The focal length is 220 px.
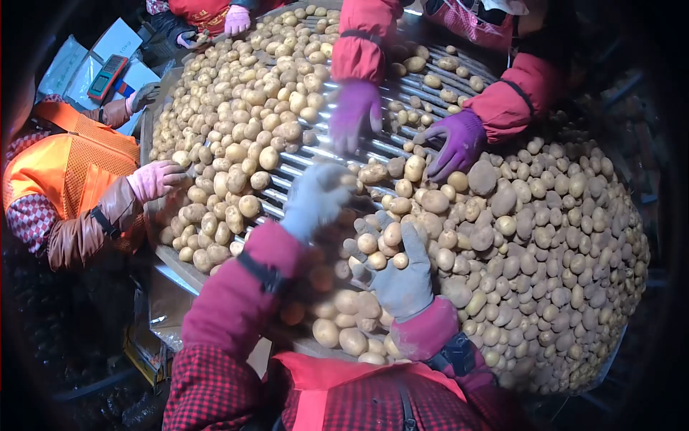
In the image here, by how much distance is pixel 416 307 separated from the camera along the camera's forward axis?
268mm

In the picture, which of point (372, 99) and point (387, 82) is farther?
point (387, 82)

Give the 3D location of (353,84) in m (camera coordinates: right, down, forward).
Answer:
(0.028, -0.254, 0.366)

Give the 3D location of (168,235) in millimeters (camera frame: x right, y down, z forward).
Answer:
(-423, 43, 426)

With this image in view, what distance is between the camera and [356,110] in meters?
0.376

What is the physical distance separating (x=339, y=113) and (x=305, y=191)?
19.4cm

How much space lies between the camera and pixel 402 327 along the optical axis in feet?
0.895

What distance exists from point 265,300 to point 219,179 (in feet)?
0.974

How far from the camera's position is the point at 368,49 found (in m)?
0.330

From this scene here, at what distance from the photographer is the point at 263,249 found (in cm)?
27.7

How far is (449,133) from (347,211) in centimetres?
24.6

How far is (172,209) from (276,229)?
0.409 metres

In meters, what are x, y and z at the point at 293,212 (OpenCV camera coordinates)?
(-0.065, -0.009, 0.313)

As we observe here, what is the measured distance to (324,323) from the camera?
1.227 ft

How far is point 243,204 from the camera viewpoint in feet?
1.356

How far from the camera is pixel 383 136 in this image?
44.1 centimetres

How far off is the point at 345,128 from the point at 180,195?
1.371 feet

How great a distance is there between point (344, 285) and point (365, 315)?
71mm

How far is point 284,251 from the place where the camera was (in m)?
0.276
